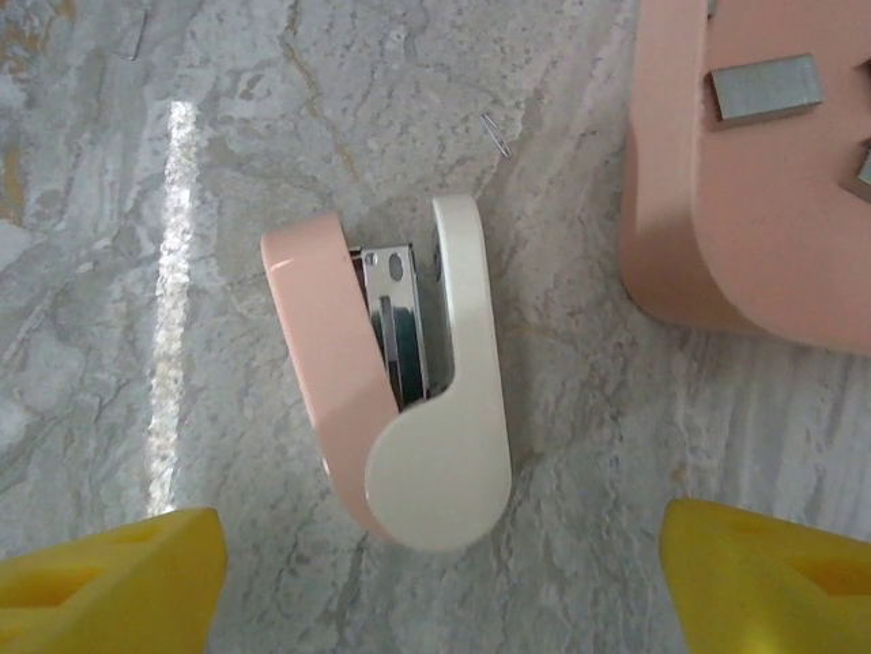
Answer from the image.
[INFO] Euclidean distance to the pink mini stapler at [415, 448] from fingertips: 15 mm.
